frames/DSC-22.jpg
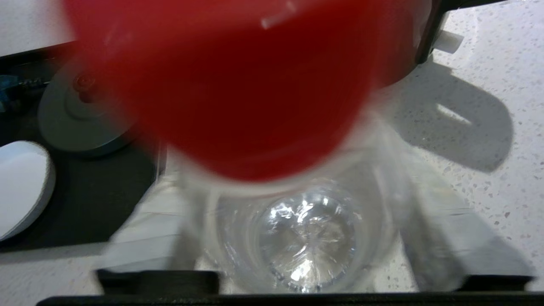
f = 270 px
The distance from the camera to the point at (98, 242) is 22.9 centimeters.
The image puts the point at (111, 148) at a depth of 25.1 centimeters.
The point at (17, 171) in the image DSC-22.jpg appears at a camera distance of 25.4 centimeters.
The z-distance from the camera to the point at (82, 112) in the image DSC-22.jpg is 26.0 centimeters.
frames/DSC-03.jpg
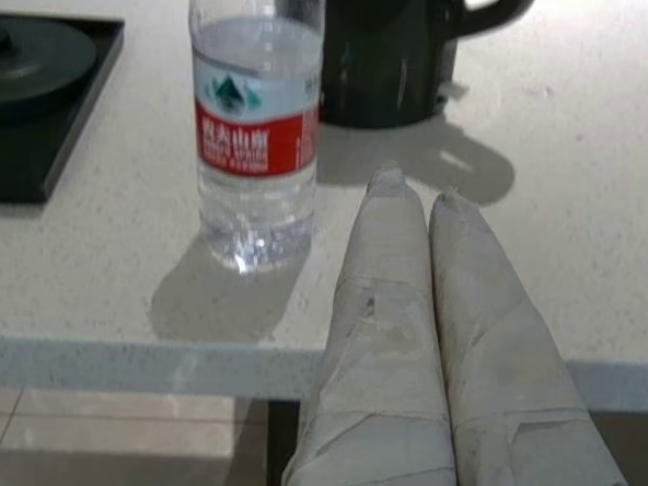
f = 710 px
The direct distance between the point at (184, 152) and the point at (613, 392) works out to 29.3 centimeters.
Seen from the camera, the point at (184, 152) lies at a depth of 45.9 centimeters.
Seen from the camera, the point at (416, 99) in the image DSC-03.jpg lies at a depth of 49.5 centimeters.
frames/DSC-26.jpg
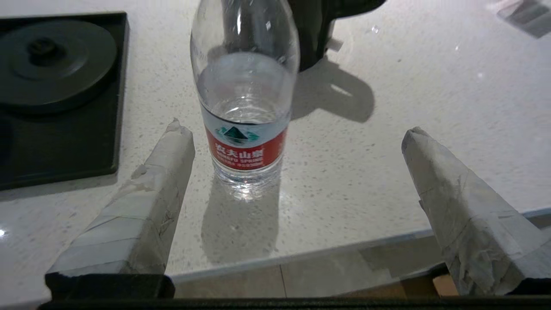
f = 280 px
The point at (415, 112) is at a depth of 32.7 centimeters.
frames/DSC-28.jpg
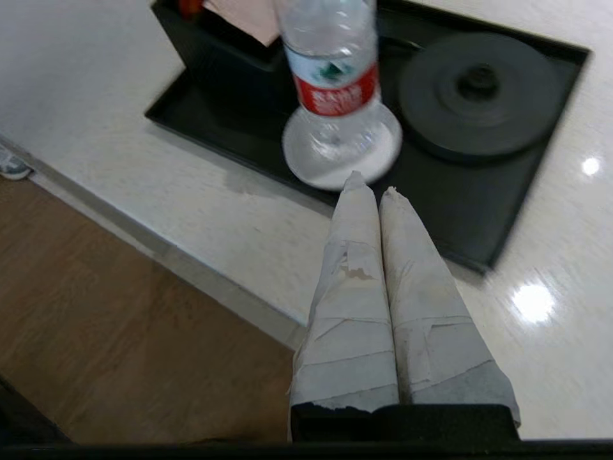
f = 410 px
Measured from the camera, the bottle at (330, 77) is 25.4 centimeters away.
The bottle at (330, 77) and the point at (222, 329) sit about 101.8 centimeters from each other.
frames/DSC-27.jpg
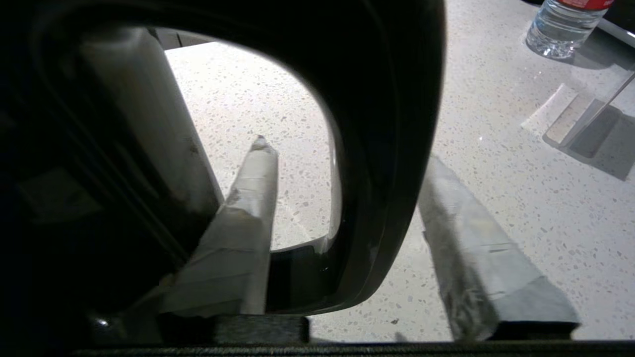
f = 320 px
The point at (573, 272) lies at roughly 22.1 centimeters from the camera.
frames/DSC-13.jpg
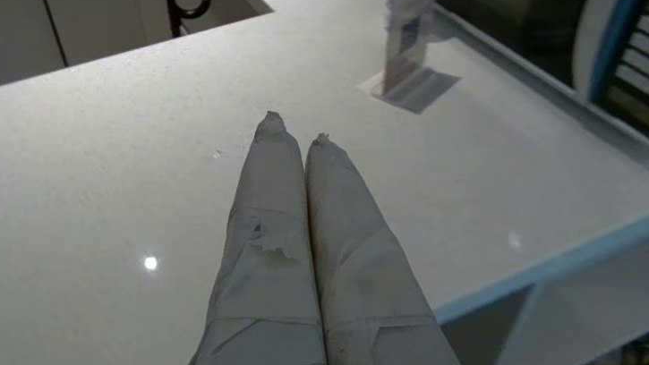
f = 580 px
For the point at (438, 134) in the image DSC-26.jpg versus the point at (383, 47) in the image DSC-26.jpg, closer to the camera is the point at (438, 134) in the image DSC-26.jpg.
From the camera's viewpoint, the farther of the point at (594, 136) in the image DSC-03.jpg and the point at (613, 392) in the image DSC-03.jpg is the point at (594, 136) in the image DSC-03.jpg.
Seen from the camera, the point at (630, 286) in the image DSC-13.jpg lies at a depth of 107.5 centimeters.
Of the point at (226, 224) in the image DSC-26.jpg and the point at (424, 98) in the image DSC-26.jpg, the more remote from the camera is the point at (424, 98) in the image DSC-26.jpg.
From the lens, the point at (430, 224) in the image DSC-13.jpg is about 62.9 centimeters away.
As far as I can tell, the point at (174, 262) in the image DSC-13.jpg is 57.5 centimeters from the camera.
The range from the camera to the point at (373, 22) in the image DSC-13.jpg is 90.4 centimeters.
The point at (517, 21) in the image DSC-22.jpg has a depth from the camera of 23.8 centimeters.
